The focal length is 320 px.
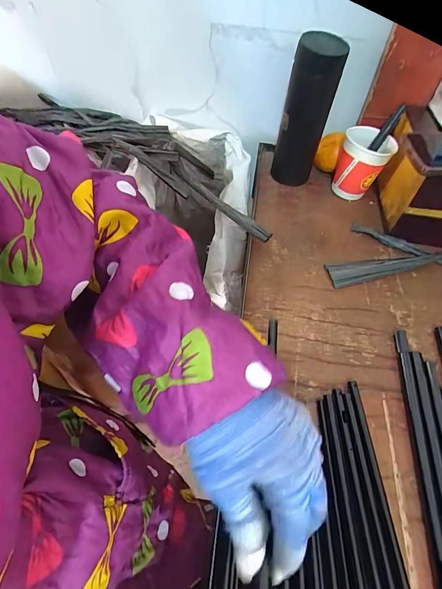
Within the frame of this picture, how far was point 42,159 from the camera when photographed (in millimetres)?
216

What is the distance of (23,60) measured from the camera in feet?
1.738

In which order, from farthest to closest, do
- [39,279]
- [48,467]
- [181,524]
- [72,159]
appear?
[181,524], [48,467], [72,159], [39,279]

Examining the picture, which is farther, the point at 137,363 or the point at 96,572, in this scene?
the point at 96,572

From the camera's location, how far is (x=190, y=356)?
0.619 feet

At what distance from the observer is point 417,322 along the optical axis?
391 millimetres

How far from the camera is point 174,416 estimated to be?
0.185m

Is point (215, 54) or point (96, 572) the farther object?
point (215, 54)

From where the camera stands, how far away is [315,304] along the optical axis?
1.295 feet

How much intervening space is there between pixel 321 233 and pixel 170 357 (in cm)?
34.6

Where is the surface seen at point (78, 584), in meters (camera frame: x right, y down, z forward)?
(-0.106, 0.216, 0.240)

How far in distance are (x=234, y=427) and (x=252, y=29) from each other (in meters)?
0.548

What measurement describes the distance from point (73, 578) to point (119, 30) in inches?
25.49

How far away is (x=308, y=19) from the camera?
0.474 m

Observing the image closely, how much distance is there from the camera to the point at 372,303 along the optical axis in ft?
1.312

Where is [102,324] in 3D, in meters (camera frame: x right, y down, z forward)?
(-0.083, 0.021, 0.224)

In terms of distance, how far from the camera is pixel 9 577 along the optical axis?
0.684 feet

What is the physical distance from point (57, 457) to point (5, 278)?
166mm

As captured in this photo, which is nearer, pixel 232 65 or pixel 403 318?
pixel 403 318

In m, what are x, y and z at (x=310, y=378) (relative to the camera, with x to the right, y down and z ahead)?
(0.093, 0.088, 0.338)

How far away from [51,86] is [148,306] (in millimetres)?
574

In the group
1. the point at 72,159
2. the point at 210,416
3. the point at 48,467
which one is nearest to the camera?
the point at 210,416

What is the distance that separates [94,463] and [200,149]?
47.6 cm
